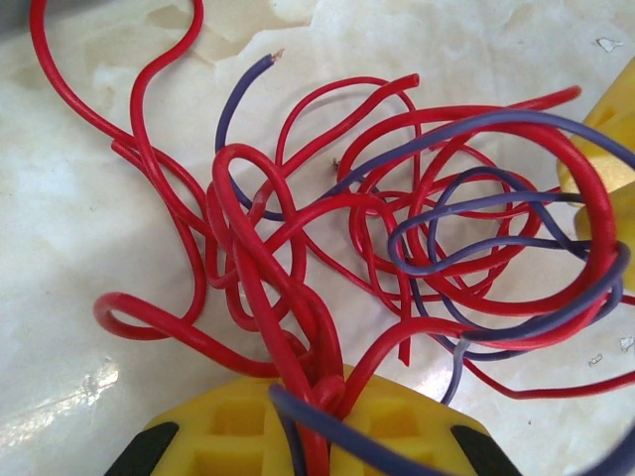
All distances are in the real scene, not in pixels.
The direct distance between the spot at pixel [368, 332] and the spot at pixel [72, 237] works out to 8 cm.
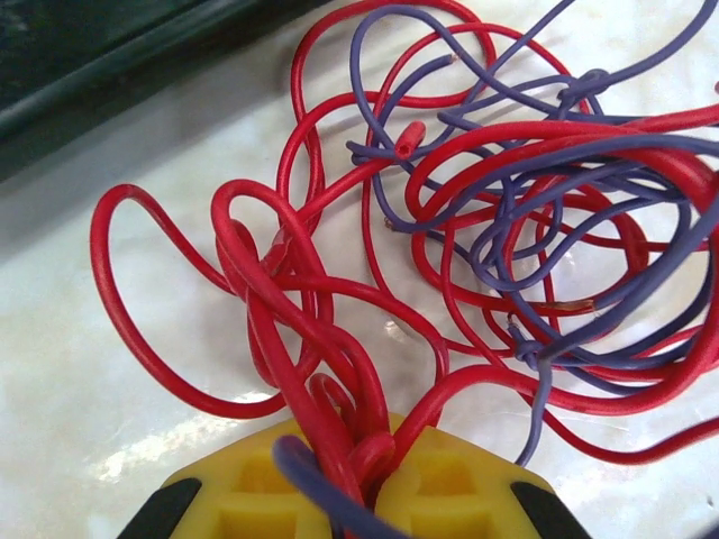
The direct distance between the spot at pixel [189, 176] and the spot at pixel [380, 313] works out to 6 cm.
